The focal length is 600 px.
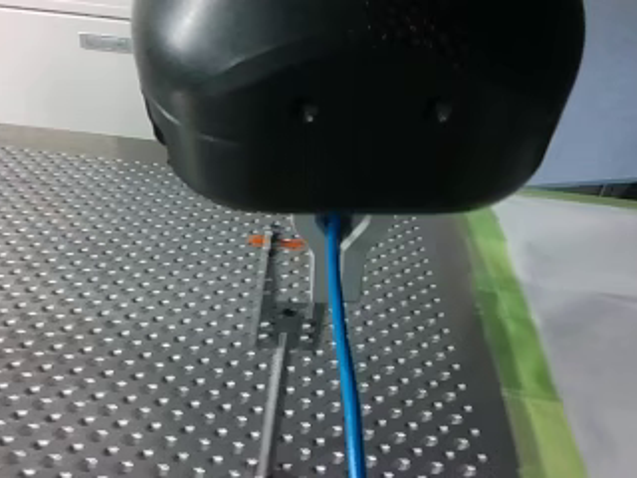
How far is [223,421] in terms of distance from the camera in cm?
36.9

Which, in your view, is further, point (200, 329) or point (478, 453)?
point (200, 329)

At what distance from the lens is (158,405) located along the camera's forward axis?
377mm

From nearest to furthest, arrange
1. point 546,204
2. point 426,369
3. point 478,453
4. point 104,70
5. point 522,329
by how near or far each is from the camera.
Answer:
point 478,453 < point 426,369 < point 522,329 < point 546,204 < point 104,70

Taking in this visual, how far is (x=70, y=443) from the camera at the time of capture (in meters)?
0.340

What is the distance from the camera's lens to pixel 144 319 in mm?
439

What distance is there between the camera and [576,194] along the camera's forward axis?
74.6cm

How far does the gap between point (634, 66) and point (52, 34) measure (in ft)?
3.144

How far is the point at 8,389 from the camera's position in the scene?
14.44 inches

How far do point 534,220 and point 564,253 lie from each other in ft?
0.213

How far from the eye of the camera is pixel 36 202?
0.563 metres

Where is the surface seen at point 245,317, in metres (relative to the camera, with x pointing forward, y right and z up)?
(0.459, -0.056, -0.060)

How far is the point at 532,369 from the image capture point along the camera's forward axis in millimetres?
452

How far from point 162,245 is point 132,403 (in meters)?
0.184

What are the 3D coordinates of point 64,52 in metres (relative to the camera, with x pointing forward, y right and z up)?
(1.111, -0.468, 0.343)

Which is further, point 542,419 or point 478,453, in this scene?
point 542,419

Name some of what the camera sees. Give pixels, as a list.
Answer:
- cable (345, 389)

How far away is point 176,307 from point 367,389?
0.157 meters
